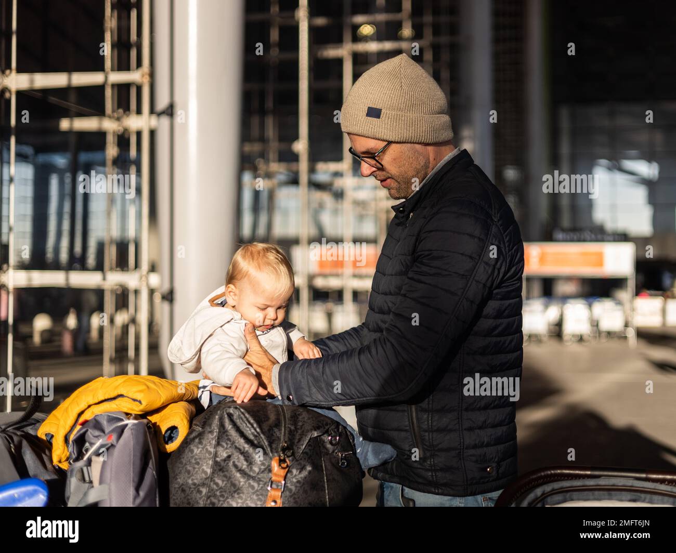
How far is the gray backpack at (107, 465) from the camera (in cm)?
194.3
